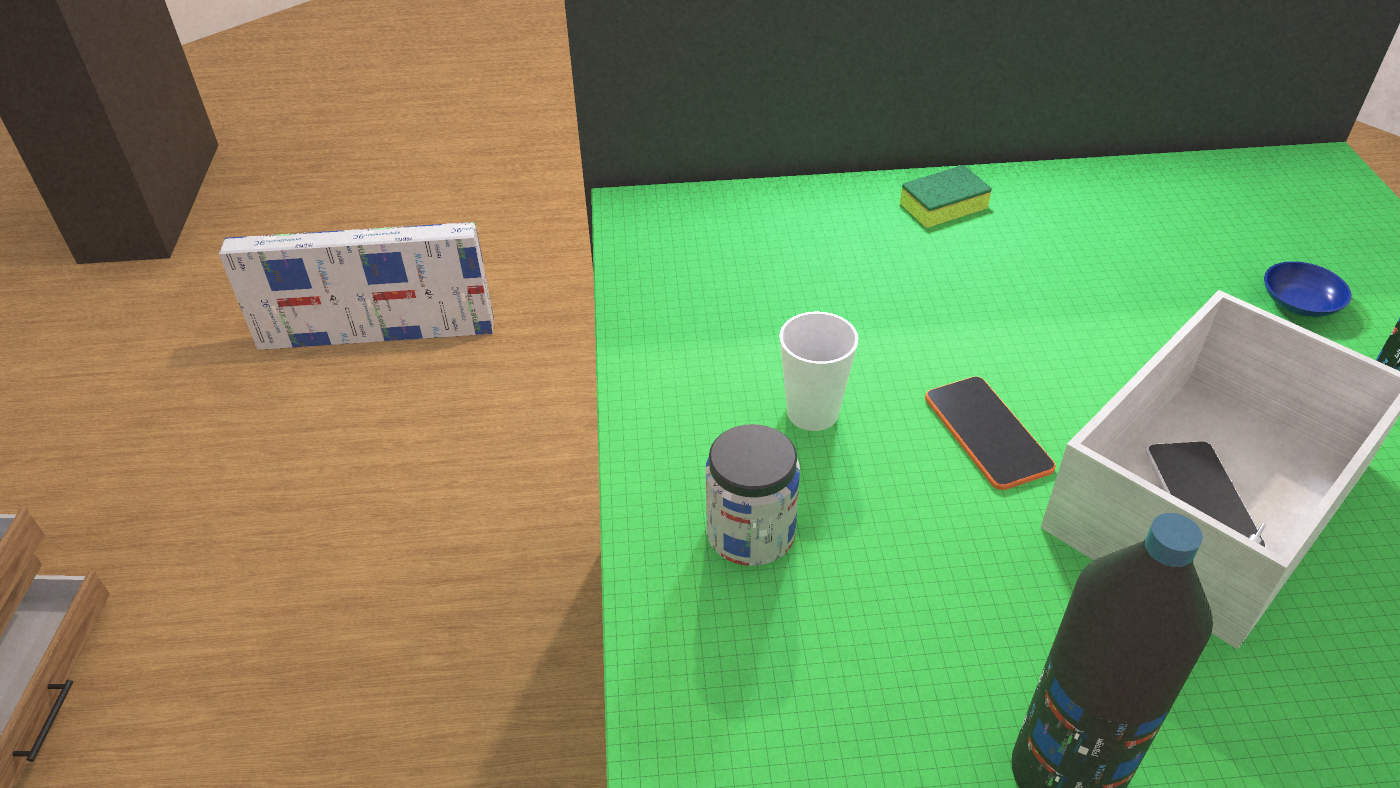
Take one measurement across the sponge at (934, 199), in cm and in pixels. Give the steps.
Physical span ≈ 11.0 cm
Endpoints: (905, 208), (985, 184)
Span in the image = √((985 − 905)² + (208 − 184)²) = 84 px
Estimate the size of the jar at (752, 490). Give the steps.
Physical span ≈ 13.4 cm
Endpoints: (752, 424), (752, 565)
Span in the image = 565 − 424 = 141 px
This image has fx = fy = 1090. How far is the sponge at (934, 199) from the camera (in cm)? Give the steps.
Depth = focal length × physical span / span in the image = 1090 × 11.0 / 84 = 142.7 cm
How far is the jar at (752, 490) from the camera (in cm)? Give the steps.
Depth = focal length × physical span / span in the image = 1090 × 13.4 / 141 = 103.6 cm
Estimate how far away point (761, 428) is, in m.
1.013
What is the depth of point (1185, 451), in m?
1.123
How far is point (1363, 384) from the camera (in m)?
1.070
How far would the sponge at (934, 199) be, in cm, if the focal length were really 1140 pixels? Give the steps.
Depth = focal length × physical span / span in the image = 1140 × 11.0 / 84 = 149.3 cm
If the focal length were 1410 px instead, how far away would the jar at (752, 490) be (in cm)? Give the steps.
Depth = focal length × physical span / span in the image = 1410 × 13.4 / 141 = 134.0 cm
